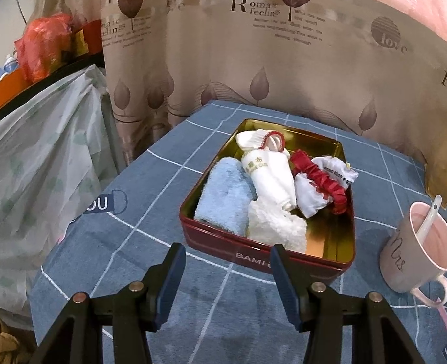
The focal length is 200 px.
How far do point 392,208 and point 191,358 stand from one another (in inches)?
13.74

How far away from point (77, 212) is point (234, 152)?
546mm

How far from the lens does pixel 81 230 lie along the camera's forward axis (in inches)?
8.21

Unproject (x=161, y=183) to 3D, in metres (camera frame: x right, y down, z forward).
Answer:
(-0.090, 0.002, 0.280)

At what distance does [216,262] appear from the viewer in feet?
0.647

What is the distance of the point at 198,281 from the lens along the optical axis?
180 millimetres

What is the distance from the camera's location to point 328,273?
0.499ft

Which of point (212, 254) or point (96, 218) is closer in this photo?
point (212, 254)

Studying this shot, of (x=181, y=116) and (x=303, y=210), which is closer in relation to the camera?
(x=303, y=210)

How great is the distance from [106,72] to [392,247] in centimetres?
67.3

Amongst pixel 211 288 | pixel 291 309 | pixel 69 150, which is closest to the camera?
pixel 291 309

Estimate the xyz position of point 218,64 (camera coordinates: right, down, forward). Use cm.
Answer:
(-1.5, -30.6, 46.4)

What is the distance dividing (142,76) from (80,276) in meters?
0.536

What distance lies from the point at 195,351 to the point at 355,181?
33.7cm

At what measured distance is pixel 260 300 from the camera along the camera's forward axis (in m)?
0.166

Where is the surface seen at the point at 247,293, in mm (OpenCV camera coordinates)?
(23, 106, 172)

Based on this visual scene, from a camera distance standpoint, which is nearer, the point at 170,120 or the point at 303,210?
the point at 303,210

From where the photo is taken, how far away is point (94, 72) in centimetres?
50.5

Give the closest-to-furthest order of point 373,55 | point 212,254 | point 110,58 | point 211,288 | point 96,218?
point 211,288, point 212,254, point 96,218, point 373,55, point 110,58

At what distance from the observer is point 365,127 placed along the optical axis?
406 mm

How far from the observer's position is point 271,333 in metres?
0.140

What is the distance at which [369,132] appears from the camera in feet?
1.346

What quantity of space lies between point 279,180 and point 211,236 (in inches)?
3.96
